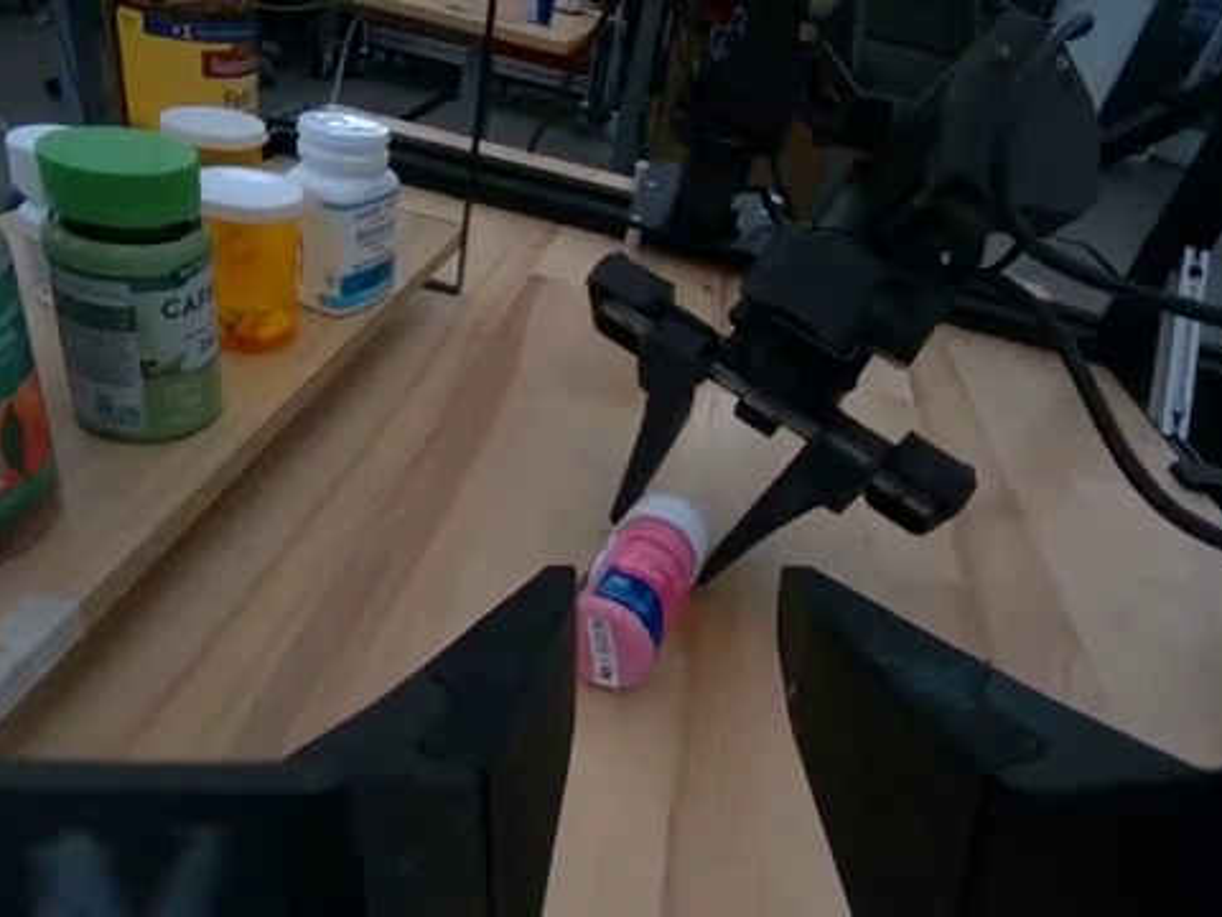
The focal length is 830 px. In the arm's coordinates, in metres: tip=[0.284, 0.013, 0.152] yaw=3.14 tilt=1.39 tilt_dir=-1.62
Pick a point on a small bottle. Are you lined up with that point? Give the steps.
Small bottle: at (645, 571)
Spot straight below the gripper: below the picture
Offset right in the picture ≈ 0.024 m
Offset up in the picture ≈ 0.150 m
Picture right, in the arm's axes = (cos(yaw), sin(yaw)) = (cos(3.14), sin(3.14)) = (-1.000, 0.002)
Picture up, in the arm's axes = (-sin(yaw), cos(yaw)) = (-0.002, -1.000)
Move = offset right × picture right + offset up × picture up = 0.024 × (-1.000, 0.002) + 0.150 × (-0.002, -1.000) = (-0.024, -0.150) m
New position = tip + move = (0.284, 0.013) + (-0.024, -0.150) = (0.260, -0.137) m
Distance to move = √((-0.024)² + (-0.150)²) = 0.152 m
Lined up (within 0.02 m)? 0.152 ≥ 0.02, so no
